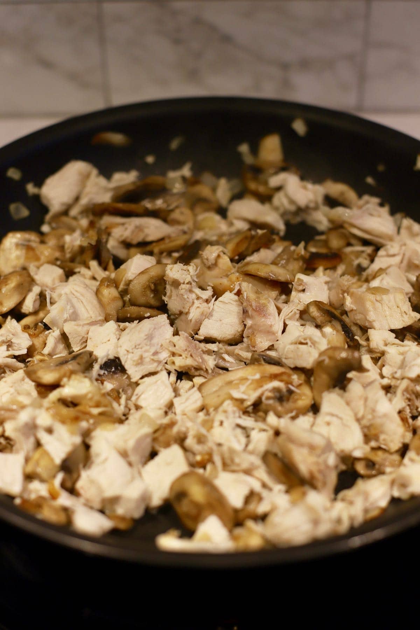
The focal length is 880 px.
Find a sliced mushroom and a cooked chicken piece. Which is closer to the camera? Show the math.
Sliced mushroom: at (58, 368), depth: about 48.4 cm
Cooked chicken piece: at (305, 521), depth: about 40.7 cm
Comparison: 40.7 < 48.4
Closer to the camera: cooked chicken piece
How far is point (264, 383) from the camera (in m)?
0.48
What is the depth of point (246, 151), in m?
0.65
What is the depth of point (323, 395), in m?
0.48
